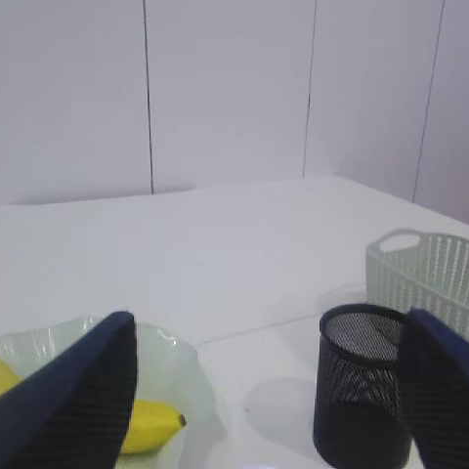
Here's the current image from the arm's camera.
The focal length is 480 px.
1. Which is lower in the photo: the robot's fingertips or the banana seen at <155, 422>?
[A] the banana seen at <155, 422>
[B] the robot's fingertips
[A] the banana seen at <155, 422>
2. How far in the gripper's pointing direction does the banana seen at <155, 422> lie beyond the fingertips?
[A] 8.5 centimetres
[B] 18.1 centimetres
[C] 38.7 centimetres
[B] 18.1 centimetres
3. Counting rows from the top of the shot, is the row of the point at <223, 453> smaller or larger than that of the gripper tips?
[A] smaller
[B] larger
[B] larger
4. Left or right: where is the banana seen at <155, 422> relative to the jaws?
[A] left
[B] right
[A] left
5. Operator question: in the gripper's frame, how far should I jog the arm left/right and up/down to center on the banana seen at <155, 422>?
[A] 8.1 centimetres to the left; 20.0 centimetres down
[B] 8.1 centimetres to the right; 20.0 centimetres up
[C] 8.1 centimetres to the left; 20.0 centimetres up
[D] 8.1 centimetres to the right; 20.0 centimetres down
[A] 8.1 centimetres to the left; 20.0 centimetres down
